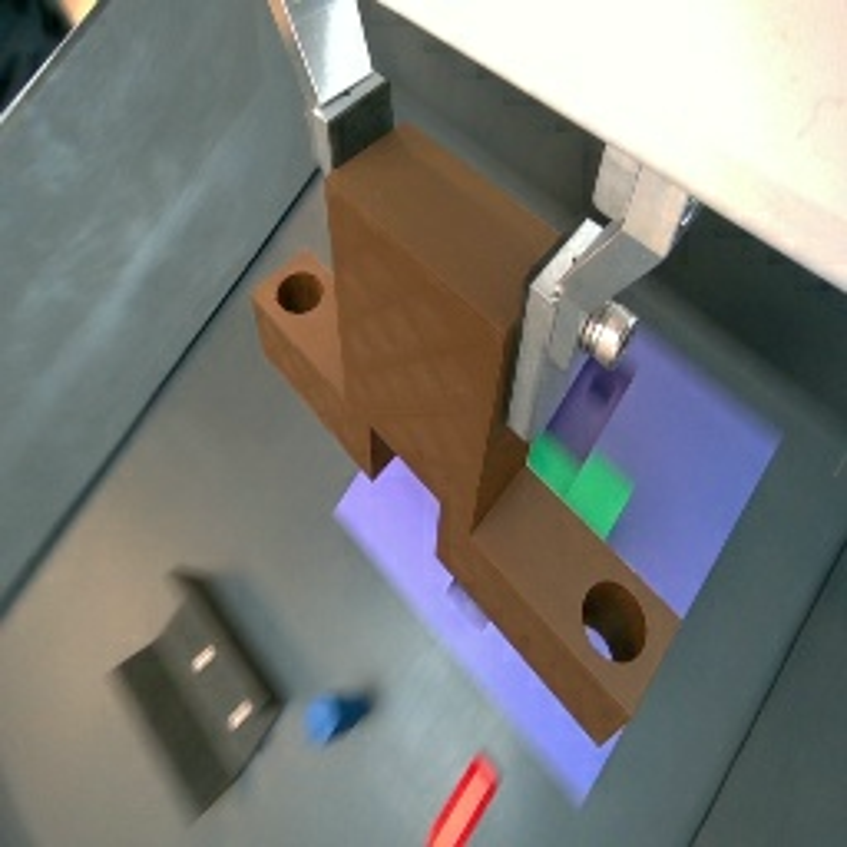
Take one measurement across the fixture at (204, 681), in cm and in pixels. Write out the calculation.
Real span: about 9.5 cm
Edge pixels: (144, 722), (248, 653)
Span in the image = sqrt((248 - 144)^2 + (722 - 653)^2) = 125 px
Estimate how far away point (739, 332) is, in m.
0.42
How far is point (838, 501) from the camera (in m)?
0.39
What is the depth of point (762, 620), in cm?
38.0
